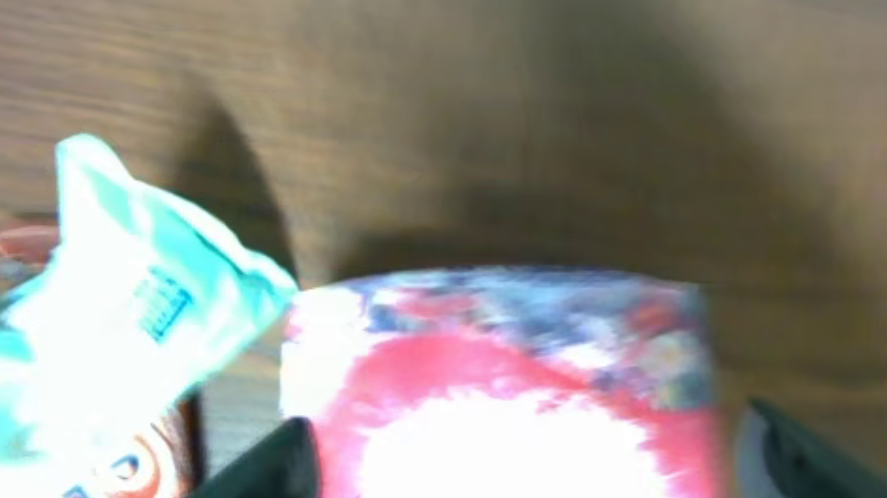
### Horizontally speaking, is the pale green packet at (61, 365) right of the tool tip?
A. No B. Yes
A

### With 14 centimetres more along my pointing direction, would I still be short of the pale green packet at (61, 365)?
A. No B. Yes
A

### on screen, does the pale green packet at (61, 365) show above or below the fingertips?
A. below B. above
B

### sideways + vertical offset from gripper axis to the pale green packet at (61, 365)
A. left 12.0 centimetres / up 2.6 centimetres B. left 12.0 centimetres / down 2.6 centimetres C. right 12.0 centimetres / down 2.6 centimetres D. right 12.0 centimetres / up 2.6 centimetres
B

